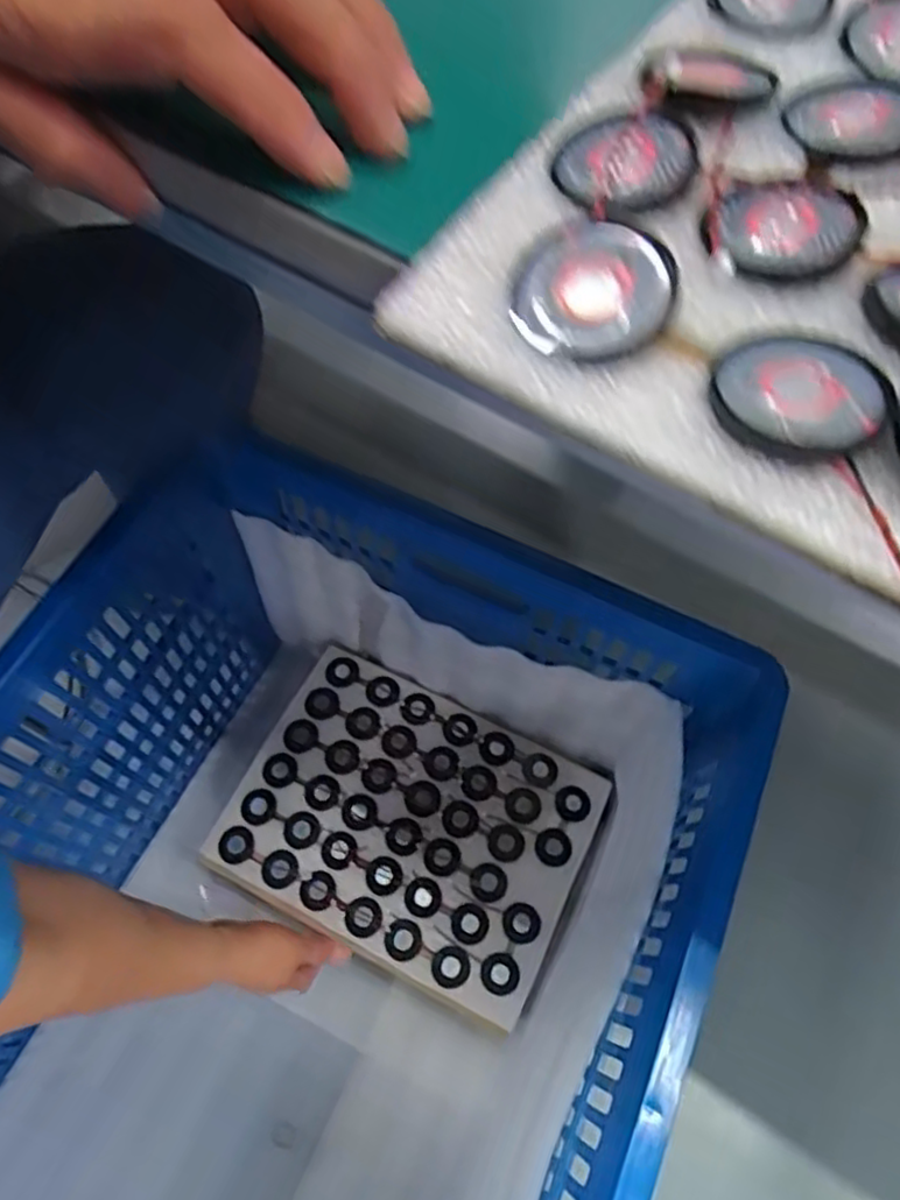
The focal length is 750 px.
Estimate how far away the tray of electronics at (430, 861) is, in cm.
74.1
